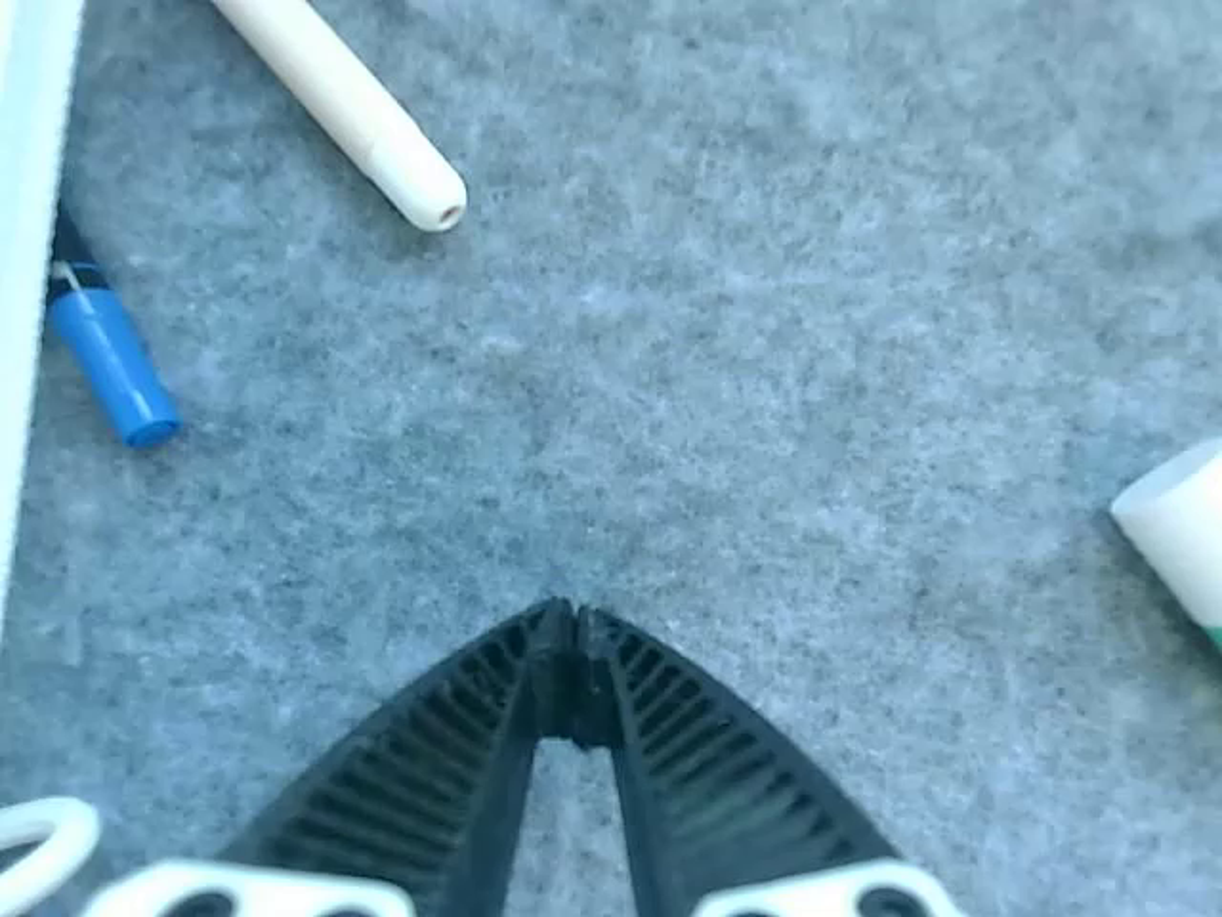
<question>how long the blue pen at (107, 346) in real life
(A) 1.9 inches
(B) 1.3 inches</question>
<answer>B</answer>
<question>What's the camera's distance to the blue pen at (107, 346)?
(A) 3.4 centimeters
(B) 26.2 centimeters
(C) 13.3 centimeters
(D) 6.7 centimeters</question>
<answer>C</answer>
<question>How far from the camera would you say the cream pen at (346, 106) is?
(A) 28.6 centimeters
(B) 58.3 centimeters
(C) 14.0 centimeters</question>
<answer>C</answer>
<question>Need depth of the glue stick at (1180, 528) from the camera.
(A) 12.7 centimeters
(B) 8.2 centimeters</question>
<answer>A</answer>
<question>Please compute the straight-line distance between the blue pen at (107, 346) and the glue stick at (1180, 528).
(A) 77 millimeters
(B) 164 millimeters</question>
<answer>B</answer>
